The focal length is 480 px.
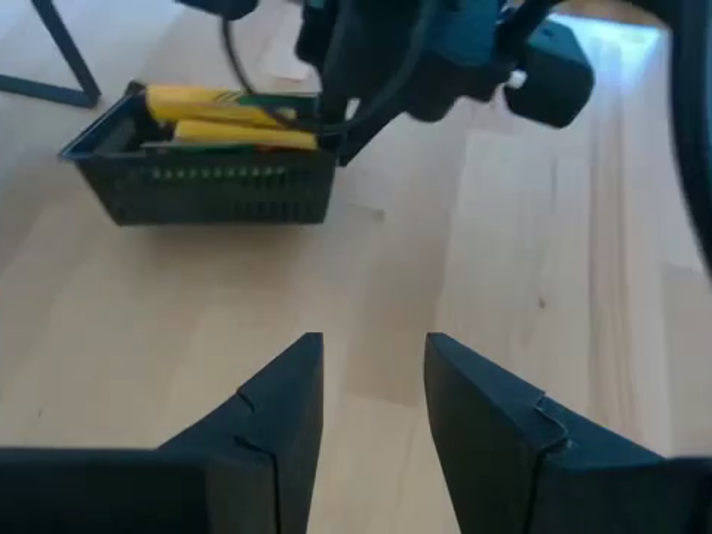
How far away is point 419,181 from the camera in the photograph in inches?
14.05

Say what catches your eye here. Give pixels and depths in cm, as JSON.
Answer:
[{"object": "yellow boxes", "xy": [226, 114], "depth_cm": 26.3}]

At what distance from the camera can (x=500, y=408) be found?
7.1 centimetres

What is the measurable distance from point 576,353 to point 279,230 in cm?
20.4

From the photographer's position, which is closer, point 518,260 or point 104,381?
point 104,381

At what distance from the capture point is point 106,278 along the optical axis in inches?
12.02

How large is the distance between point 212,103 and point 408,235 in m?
0.152

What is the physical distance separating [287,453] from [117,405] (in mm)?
247

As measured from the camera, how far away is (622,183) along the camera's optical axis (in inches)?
14.39

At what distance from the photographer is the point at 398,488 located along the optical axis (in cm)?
25.4

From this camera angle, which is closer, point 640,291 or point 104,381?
point 104,381

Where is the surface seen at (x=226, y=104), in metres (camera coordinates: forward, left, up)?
(0.264, 0.073, 0.091)

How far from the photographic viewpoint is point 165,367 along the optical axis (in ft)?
0.914

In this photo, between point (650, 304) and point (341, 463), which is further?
point (650, 304)

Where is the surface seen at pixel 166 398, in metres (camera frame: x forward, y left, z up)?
(0.270, 0.109, -0.076)

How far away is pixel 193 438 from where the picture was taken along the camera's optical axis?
0.060 metres

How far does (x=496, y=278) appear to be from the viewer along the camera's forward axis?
0.320 meters

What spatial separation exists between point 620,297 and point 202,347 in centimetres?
26.7
